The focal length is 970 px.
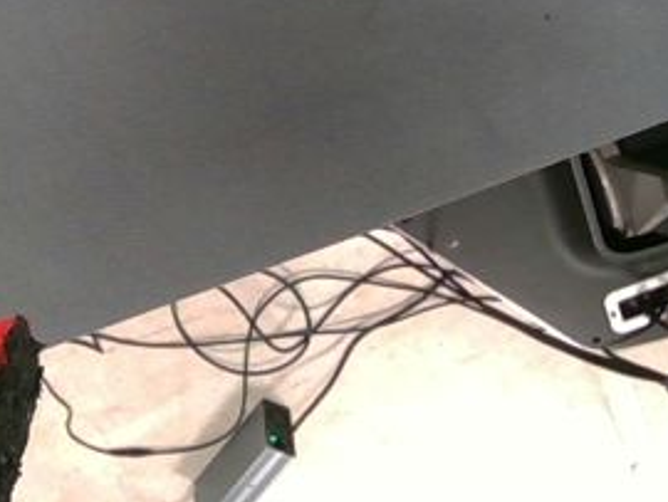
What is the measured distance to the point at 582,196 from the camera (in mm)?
899

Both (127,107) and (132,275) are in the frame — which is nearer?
(127,107)

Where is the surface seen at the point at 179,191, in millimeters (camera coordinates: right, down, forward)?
(-39, -15, 242)

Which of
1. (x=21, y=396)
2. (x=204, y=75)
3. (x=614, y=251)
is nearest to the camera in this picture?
(x=21, y=396)

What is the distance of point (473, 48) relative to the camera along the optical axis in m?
0.233

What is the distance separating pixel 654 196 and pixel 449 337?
0.485 meters

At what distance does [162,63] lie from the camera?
223 millimetres

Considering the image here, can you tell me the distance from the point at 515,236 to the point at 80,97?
2.412 ft

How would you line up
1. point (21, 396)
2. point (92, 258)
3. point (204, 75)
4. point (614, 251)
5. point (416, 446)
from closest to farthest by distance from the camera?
point (21, 396) → point (204, 75) → point (92, 258) → point (614, 251) → point (416, 446)

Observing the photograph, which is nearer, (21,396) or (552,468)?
(21,396)

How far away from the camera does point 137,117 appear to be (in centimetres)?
22.9

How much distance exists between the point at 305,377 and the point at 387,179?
3.432ft

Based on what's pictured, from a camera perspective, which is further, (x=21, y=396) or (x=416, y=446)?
(x=416, y=446)

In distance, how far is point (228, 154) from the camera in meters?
0.238

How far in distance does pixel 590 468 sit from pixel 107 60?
4.336 feet

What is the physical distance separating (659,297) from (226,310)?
511 millimetres

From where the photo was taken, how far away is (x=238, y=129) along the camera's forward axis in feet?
0.771

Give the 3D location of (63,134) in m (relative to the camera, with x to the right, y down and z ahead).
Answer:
(-0.066, -0.028, 0.229)

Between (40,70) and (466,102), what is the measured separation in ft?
0.341

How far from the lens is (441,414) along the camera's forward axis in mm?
1337

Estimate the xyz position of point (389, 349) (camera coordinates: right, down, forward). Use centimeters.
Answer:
(7.0, 12.4, 126.8)

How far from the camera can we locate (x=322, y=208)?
0.250 meters

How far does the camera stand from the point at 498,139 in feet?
0.810
